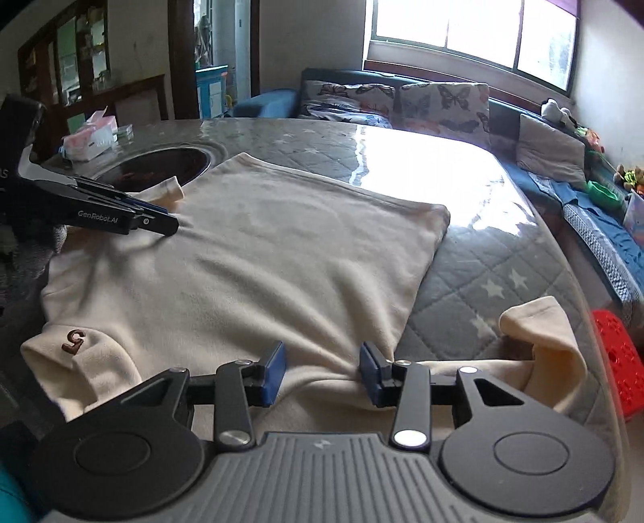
point 404,116 to the tissue box at 91,137 straight line	175 centimetres
point 529,374 to point 187,92 straight line	290 centimetres
point 423,303 to point 428,48 straight line	282 centimetres
point 115,211 to point 515,378 straight line	30 centimetres
